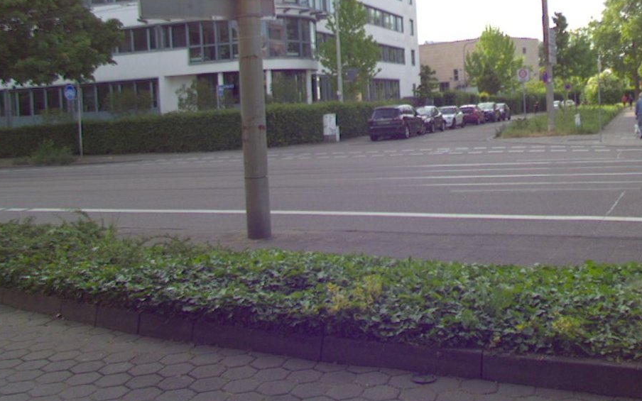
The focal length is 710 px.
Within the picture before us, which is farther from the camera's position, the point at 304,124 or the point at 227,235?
the point at 304,124

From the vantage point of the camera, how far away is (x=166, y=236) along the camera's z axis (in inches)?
431

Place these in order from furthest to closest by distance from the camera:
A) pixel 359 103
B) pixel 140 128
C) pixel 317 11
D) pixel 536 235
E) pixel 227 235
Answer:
pixel 317 11, pixel 359 103, pixel 140 128, pixel 227 235, pixel 536 235

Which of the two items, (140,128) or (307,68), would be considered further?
(307,68)

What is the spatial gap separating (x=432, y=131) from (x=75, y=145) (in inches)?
719

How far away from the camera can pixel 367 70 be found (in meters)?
41.1

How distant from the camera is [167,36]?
43.4m

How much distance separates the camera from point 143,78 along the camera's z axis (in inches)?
1730

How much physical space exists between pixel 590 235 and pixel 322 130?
1016 inches

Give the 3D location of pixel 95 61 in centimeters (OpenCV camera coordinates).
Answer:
(-973, -594, 3166)

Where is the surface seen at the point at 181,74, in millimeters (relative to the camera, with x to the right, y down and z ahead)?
(-8212, -7380, 42769)

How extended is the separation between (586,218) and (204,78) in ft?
116

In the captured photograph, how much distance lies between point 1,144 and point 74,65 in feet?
31.2

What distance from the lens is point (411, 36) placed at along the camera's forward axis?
235ft

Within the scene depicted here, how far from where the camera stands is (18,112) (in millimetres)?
48530

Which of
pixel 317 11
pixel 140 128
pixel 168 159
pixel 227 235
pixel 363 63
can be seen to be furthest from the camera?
pixel 317 11

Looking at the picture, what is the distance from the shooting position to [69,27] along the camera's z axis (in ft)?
108

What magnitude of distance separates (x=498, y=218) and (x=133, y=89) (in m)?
37.1

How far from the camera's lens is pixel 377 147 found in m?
30.9

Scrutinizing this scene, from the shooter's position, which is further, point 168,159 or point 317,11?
point 317,11

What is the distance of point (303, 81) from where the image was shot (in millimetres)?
43668

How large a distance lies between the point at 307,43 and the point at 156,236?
33459mm

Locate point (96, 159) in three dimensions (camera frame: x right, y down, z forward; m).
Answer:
(-10.69, -2.02, 35.54)
